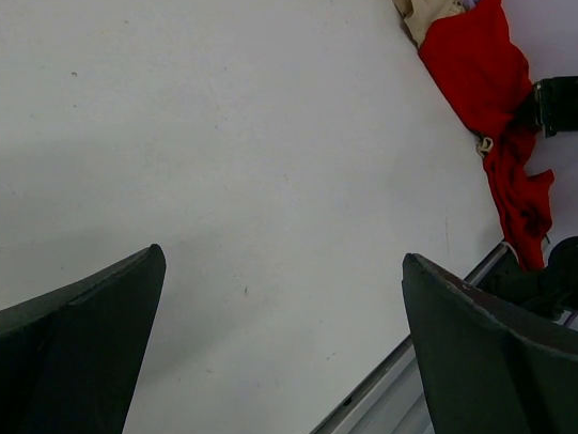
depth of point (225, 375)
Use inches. Point (225, 375) sits about 10.5in away.
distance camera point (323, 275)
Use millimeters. Maybe 348mm.
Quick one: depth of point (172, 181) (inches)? It's 11.2in away.
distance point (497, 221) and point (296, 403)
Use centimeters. Just about 46.4cm.
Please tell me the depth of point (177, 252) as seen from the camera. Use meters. It's 0.270m away.
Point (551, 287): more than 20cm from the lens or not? Yep.
